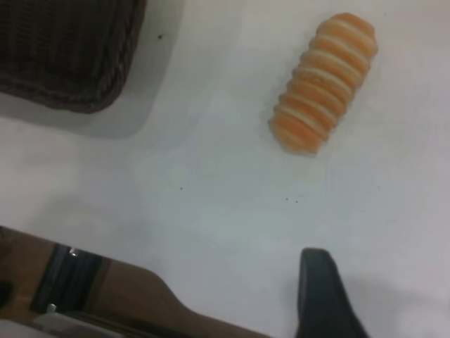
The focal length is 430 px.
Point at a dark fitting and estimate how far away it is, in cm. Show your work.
Position in the image: (85, 289)
Edges: (43, 274), (88, 292)
Size in pixels = √((88 − 43)² + (292 − 274)²) = 48 px
True size ≈ 14.9 cm
Distance from the camera = focal length × true size / size in pixels = 430 × 14.9 / 48 = 133.5 cm
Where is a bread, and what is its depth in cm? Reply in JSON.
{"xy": [324, 84], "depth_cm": 40.2}
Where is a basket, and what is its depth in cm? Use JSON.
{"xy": [70, 57], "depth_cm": 47.8}
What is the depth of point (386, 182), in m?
0.41
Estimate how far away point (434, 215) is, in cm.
40.4
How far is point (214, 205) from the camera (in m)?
0.43
